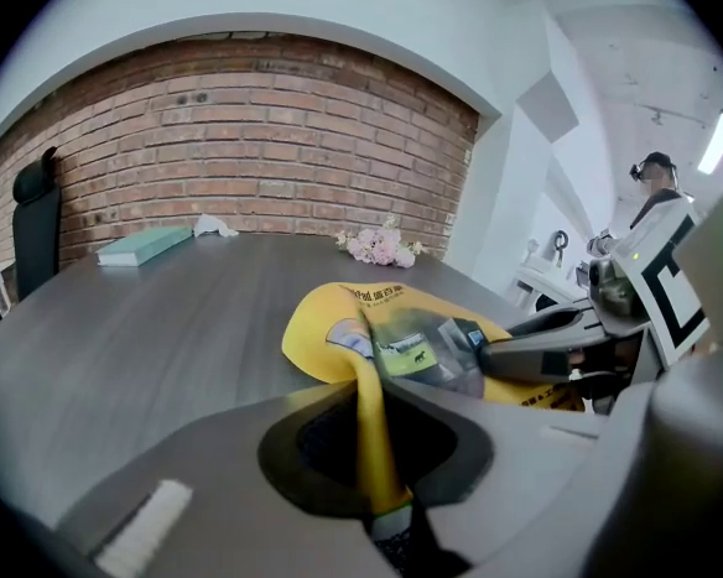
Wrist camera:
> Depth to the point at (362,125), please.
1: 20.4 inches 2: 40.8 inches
1
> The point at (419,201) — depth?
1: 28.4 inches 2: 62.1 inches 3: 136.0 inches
1
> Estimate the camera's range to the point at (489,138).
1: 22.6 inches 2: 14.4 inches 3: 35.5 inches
1
